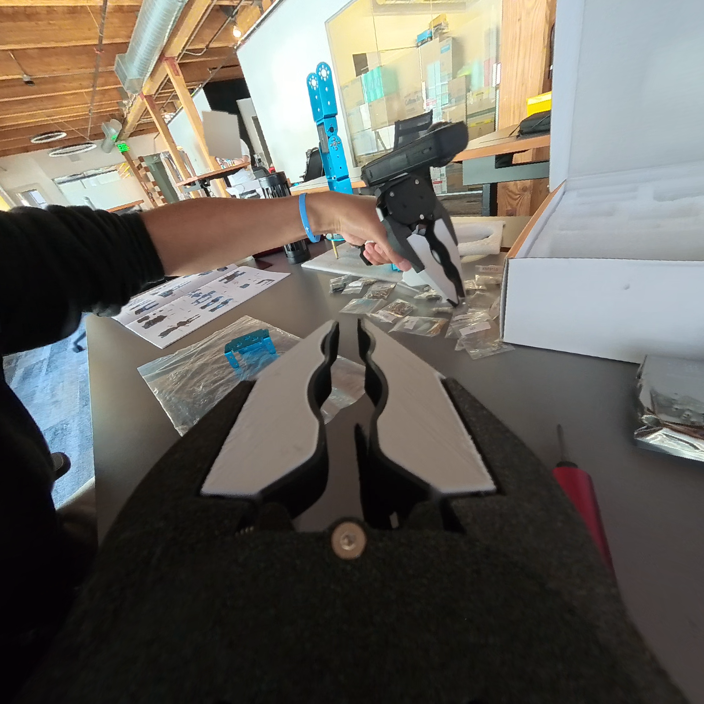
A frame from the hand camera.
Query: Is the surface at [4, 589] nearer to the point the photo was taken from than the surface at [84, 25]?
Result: yes
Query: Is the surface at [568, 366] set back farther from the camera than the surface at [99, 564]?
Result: yes
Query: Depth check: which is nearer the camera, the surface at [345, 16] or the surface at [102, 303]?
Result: the surface at [102, 303]
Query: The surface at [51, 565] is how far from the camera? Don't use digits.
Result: twenty-three centimetres
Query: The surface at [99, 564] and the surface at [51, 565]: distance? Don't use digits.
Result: thirty centimetres
